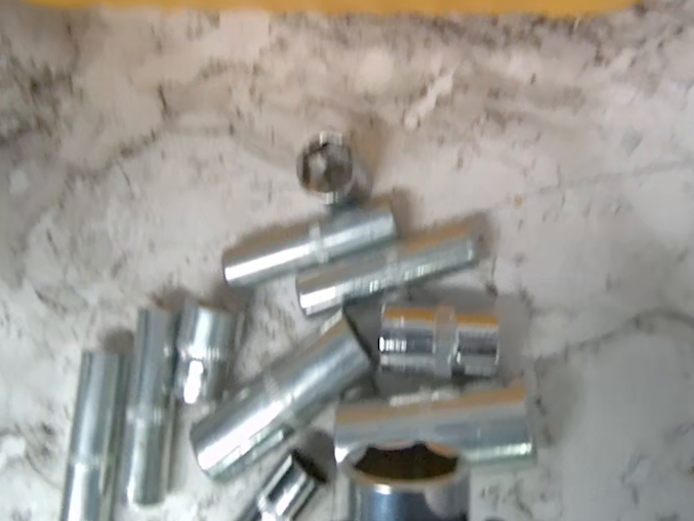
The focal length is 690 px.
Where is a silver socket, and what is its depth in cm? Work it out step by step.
Pixel: (442, 247)
Edges: (297, 296), (481, 239)
Size in the image = √((481 − 297)² + (296 − 239)²) = 193 px
Real size ≈ 5.0 cm
Distance from the camera = focal length × real size ÷ size in the image = 690 × 5.0 ÷ 193 = 17.9 cm
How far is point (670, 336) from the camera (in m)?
0.17
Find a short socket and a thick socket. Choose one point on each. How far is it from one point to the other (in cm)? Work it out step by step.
Short socket: at (436, 342), depth ≈ 17.2 cm
Thick socket: at (272, 406), depth ≈ 17.3 cm
Offset in the image plane ≈ 4.4 cm
Depth offset = 17.3 − 17.2 = 0.1 cm
Distance = √(offset in the image plane² + depth offset²) = √(4.4² + 0.1²) = 4.4 cm
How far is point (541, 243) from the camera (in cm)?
18.2
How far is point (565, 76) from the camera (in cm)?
18.9
